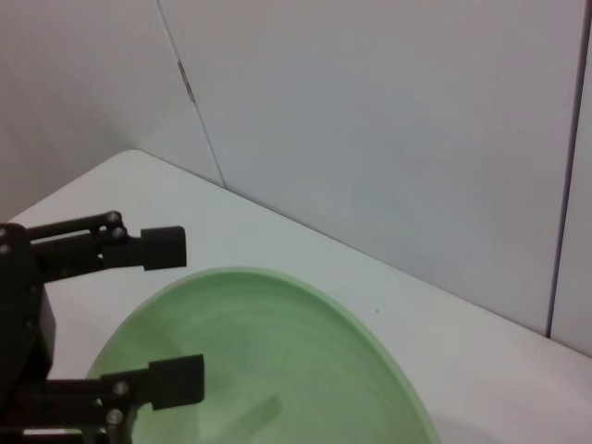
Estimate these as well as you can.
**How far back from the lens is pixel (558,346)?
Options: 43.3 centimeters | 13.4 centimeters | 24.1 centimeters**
43.3 centimeters

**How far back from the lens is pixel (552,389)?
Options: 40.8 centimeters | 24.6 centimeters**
40.8 centimeters

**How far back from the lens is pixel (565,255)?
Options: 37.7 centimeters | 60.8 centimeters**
37.7 centimeters

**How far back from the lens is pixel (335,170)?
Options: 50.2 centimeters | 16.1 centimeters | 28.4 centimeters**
50.2 centimeters

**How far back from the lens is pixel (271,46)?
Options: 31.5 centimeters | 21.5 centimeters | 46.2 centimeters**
46.2 centimeters

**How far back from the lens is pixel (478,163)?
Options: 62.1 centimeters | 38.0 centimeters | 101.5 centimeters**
38.0 centimeters

